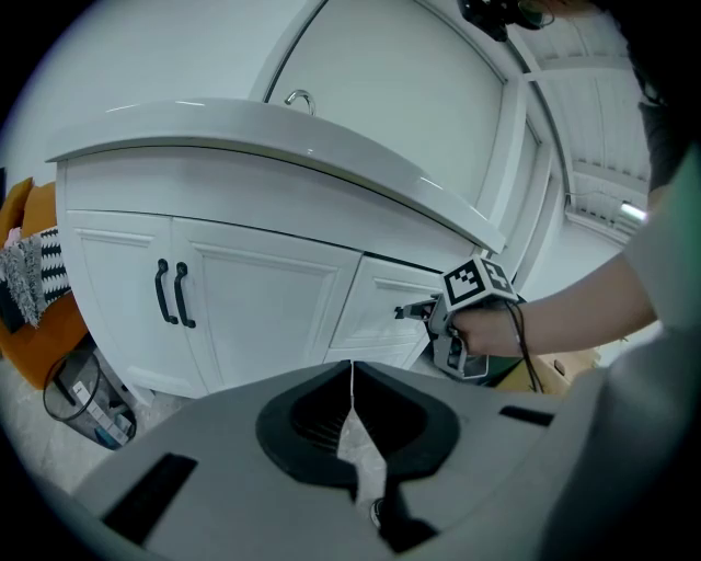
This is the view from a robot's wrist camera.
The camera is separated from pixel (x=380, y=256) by 296 mm.
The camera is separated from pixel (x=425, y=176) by 204 mm.
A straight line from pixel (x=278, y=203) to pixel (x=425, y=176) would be 208 mm long.
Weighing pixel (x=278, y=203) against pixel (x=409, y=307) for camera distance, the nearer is pixel (x=278, y=203).
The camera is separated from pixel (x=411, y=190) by 208 mm.
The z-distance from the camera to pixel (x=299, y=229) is 225 mm.
